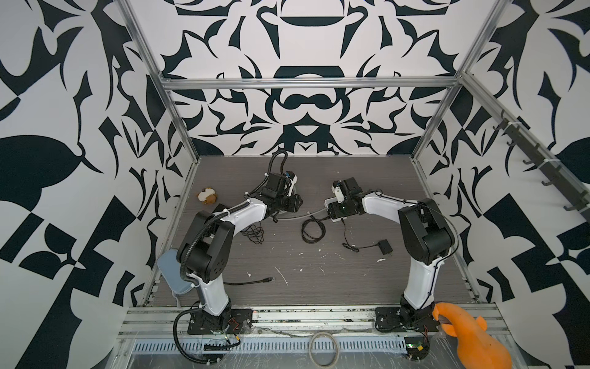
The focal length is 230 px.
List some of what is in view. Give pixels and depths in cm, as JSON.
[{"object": "black ethernet cable", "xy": [269, 279], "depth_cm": 83.4}, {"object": "brown white round toy", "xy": [208, 196], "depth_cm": 104.2}]
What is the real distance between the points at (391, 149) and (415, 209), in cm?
76.5
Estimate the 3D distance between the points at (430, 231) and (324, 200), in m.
0.528
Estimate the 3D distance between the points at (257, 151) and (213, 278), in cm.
85.3
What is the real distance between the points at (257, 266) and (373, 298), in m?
0.428
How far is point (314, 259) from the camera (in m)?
0.896
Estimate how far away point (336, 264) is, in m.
0.884
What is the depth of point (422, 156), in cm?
125.6
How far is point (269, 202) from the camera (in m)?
0.690
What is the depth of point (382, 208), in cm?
65.7
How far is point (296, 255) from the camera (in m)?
0.905
